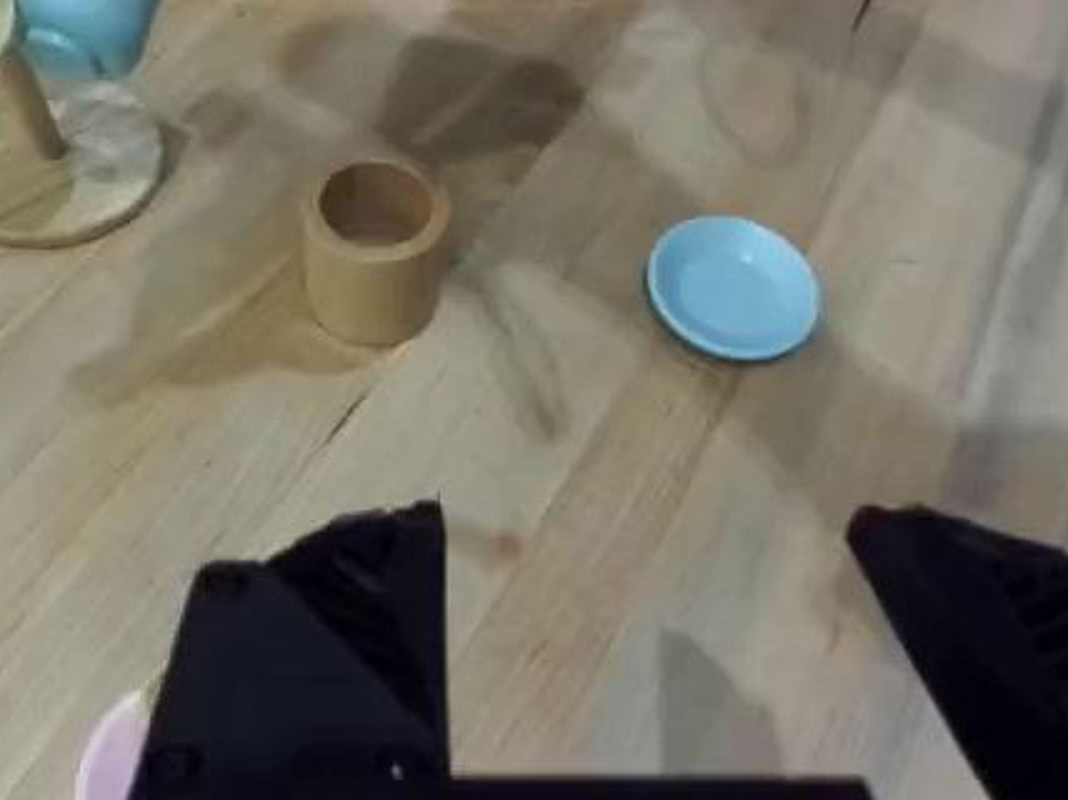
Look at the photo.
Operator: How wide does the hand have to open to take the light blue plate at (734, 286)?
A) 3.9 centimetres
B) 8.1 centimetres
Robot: B
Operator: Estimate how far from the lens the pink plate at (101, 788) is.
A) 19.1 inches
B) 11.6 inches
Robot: B
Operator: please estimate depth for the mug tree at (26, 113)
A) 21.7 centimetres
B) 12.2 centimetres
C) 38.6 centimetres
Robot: C
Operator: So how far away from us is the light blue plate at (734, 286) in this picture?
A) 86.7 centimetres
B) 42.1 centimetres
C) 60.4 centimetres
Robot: B
